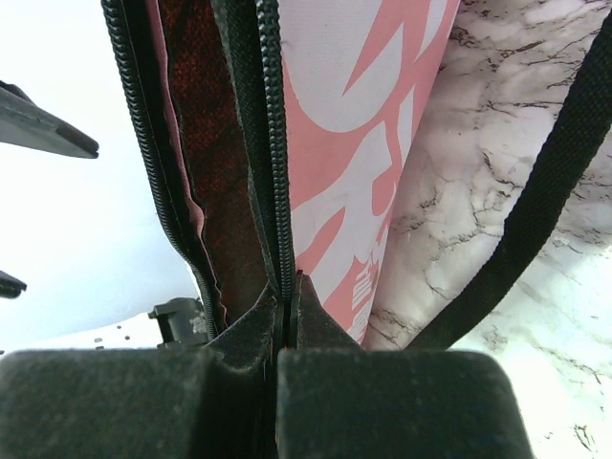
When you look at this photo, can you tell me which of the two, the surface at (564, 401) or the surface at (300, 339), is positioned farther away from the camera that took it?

The surface at (564, 401).

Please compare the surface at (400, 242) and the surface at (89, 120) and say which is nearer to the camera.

The surface at (400, 242).

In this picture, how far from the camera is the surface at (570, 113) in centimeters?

17.1 cm.

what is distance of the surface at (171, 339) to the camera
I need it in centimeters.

45.4 cm.

